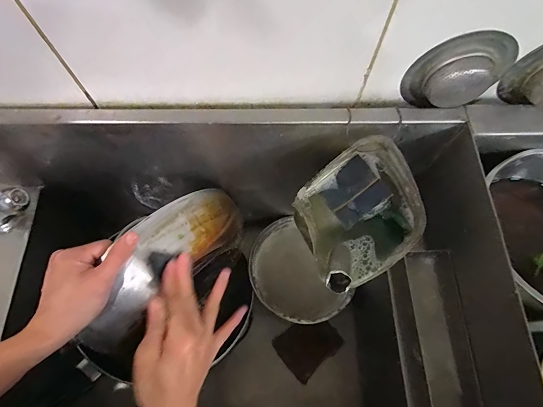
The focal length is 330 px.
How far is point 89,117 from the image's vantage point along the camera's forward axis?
366 millimetres

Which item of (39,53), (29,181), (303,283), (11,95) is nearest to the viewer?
(39,53)

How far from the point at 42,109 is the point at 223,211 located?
23.5 cm

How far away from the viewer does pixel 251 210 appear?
24.12 inches

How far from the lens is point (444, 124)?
37.6 cm

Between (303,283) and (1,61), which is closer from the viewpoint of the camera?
(1,61)

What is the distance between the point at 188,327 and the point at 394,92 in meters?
0.342

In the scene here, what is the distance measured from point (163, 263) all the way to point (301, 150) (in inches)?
8.34

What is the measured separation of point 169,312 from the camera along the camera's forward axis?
1.131 ft

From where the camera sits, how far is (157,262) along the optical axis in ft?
1.197

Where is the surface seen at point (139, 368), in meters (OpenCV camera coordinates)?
(-0.126, 0.158, 0.317)

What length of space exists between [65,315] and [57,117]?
210mm

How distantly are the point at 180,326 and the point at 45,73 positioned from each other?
308 millimetres

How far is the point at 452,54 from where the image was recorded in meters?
0.329

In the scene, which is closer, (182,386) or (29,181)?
(182,386)

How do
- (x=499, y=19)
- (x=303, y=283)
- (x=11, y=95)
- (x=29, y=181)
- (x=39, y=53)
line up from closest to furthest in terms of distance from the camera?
(x=499, y=19), (x=39, y=53), (x=11, y=95), (x=29, y=181), (x=303, y=283)

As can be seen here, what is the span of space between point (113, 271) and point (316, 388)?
0.421 meters

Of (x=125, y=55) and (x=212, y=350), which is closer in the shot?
(x=125, y=55)

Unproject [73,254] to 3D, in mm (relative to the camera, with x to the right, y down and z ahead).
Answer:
(-205, 53, 345)

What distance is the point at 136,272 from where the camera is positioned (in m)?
0.364

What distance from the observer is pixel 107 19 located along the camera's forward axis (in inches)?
11.13

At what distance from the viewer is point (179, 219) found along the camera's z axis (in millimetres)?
392

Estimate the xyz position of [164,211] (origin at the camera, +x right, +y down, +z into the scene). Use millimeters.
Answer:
(-126, 9, 390)
